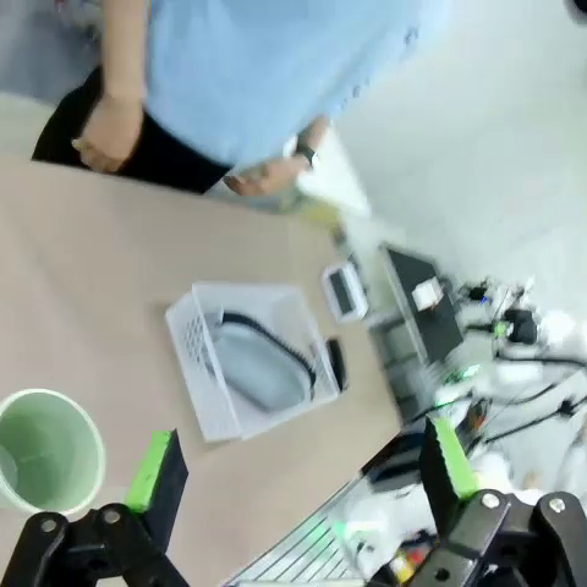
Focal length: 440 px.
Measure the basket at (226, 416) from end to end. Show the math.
True size ≈ 21.2 cm
Edge pixels: (228, 284), (275, 424)
Size in pixels = √((275 - 228)² + (424 - 284)²) = 148 px
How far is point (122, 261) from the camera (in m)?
0.590
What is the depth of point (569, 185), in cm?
247.9
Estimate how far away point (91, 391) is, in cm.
47.5
